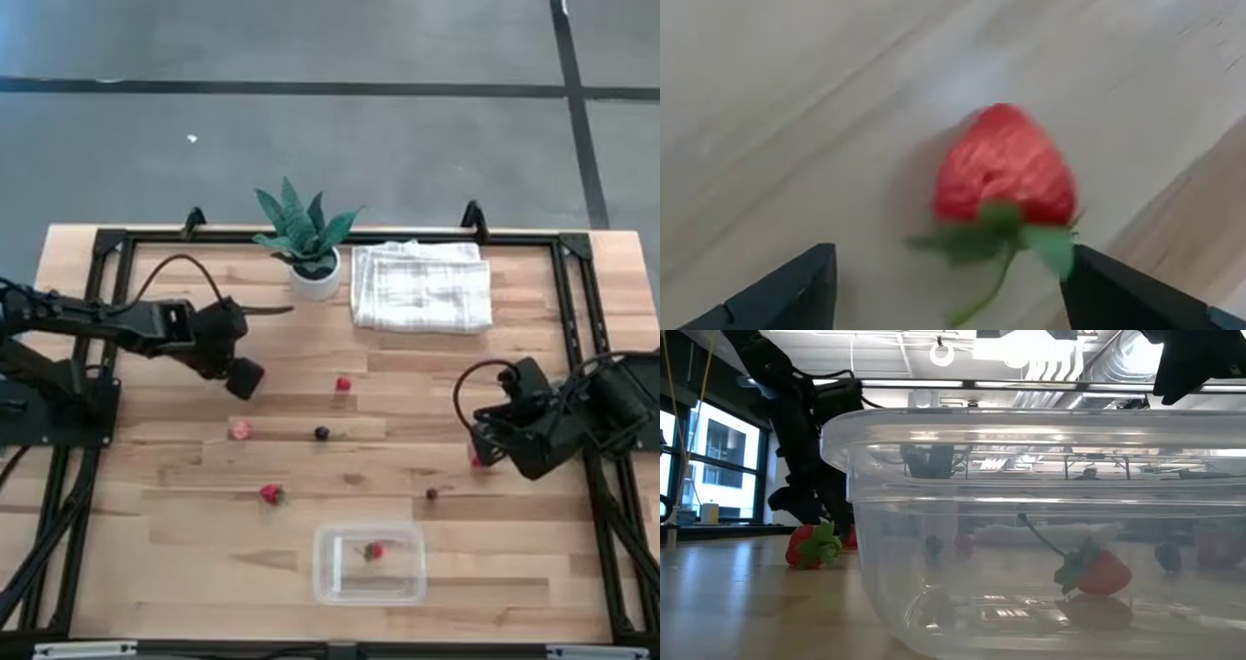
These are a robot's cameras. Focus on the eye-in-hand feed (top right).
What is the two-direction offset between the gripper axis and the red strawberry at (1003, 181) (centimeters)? right 1.1 and up 1.6
